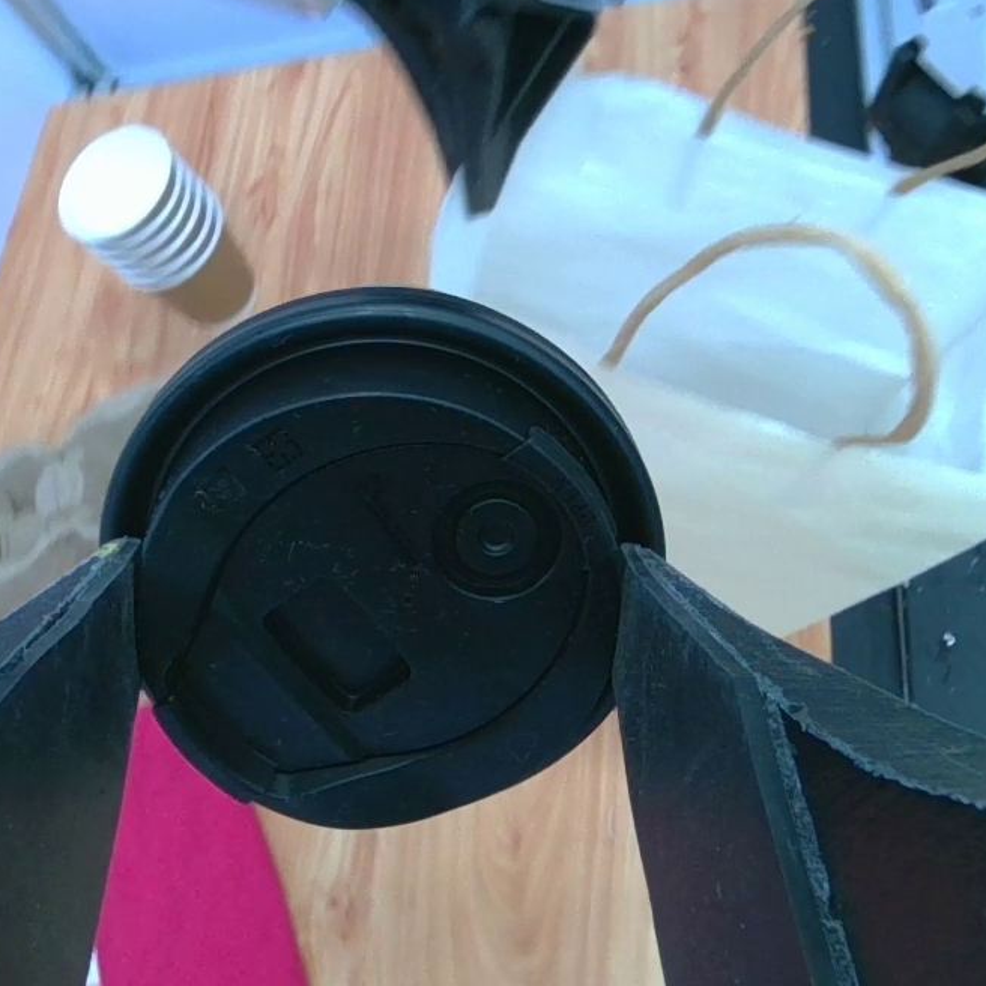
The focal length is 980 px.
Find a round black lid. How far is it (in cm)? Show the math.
Pixel: (384, 495)
Opposite edges: (316, 297), (460, 804)
Span in the image = sqrt((460 - 316)**2 + (804 - 297)**2) = 527 px
Physical span ~ 7.9 cm
Distance = focal length * physical span / span in the image = 980 * 7.9 / 527 = 14.7 cm
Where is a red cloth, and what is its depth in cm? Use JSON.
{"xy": [197, 931], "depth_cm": 58.7}
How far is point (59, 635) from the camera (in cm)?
10.6
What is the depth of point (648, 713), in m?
0.128
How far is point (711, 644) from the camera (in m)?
0.105
